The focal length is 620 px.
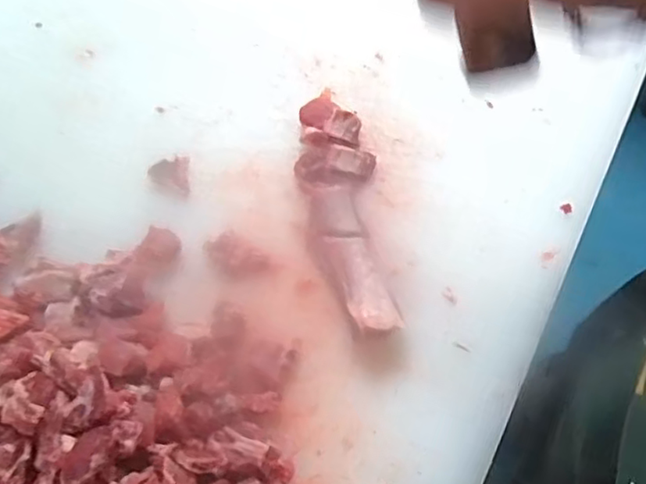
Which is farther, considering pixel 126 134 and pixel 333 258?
pixel 126 134

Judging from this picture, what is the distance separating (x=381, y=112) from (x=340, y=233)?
138 millimetres

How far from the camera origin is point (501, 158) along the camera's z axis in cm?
58.4

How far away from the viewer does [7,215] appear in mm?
555

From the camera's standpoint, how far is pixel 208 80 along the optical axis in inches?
23.91

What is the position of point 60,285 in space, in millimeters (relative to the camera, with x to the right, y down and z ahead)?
(-209, 35, 497)

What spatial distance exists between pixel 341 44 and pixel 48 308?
1.188ft

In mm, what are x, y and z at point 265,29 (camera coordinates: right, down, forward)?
(-58, -212, 621)

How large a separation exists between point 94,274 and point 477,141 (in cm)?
36.3

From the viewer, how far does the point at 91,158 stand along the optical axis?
22.64 inches

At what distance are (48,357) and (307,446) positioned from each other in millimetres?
205

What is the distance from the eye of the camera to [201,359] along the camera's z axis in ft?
1.59

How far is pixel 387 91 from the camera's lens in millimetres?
601

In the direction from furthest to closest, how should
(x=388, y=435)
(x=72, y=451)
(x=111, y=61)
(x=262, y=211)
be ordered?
(x=111, y=61) > (x=262, y=211) > (x=388, y=435) > (x=72, y=451)

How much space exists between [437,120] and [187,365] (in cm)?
32.1

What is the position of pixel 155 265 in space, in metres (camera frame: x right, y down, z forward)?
(-0.141, 0.020, 0.522)

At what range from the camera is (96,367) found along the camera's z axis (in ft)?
1.50

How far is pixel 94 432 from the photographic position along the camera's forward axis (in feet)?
1.42

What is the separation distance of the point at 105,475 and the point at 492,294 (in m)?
0.33

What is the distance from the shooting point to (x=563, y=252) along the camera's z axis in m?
0.54

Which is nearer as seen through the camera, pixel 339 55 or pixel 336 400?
pixel 336 400

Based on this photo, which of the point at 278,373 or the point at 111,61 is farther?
the point at 111,61

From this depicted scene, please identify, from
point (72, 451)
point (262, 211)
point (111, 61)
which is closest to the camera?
point (72, 451)
